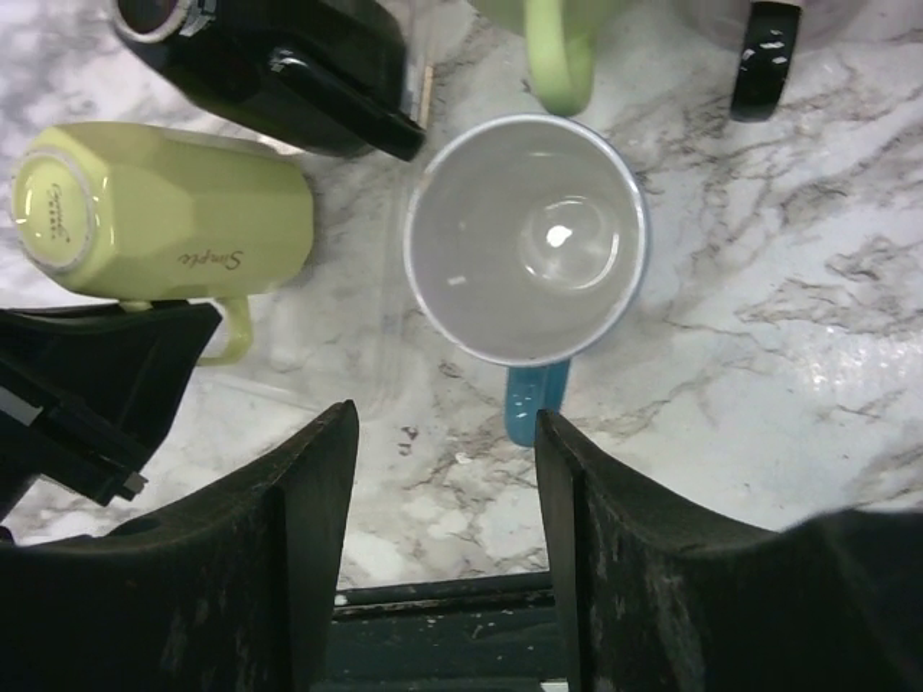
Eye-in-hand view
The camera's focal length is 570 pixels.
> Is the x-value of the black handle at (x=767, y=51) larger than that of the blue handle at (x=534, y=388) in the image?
Yes
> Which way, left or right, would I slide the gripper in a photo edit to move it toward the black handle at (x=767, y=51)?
Right
